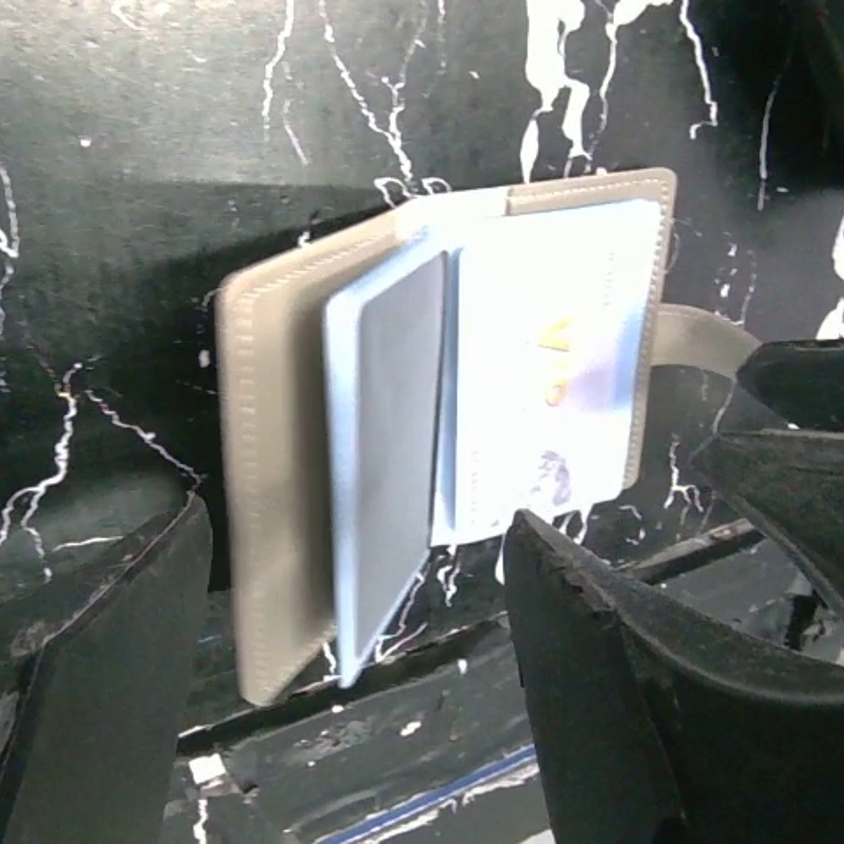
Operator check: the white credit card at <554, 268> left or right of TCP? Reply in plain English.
Relative to the end effector, the white credit card at <554, 268> falls on the right.
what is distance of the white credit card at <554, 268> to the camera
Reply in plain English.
The distance between the lens and the white credit card at <554, 268> is 198 millimeters.
